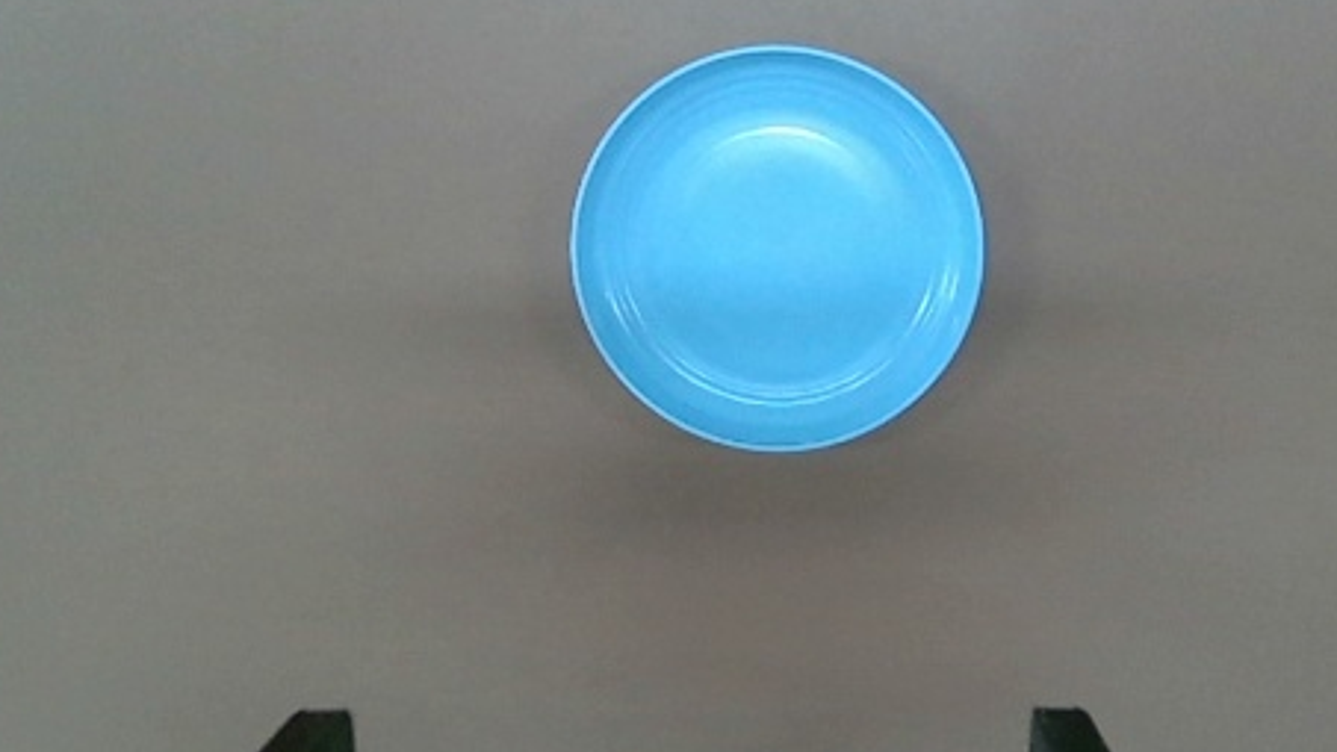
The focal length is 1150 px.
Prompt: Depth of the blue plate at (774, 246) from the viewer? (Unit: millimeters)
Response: 567 millimeters

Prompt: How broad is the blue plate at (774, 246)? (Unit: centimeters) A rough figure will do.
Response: 20 centimeters

